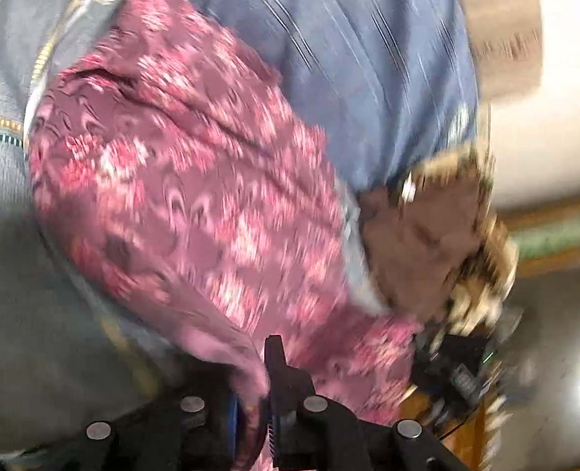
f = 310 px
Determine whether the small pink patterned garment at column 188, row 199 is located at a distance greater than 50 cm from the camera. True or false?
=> False.
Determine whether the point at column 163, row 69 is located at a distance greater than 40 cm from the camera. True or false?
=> False.
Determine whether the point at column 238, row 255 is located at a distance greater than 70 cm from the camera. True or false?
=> False.
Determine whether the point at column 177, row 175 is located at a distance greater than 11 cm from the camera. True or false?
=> True.
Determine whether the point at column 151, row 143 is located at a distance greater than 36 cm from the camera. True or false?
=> False.
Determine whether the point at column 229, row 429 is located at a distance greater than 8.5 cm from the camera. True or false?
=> False.
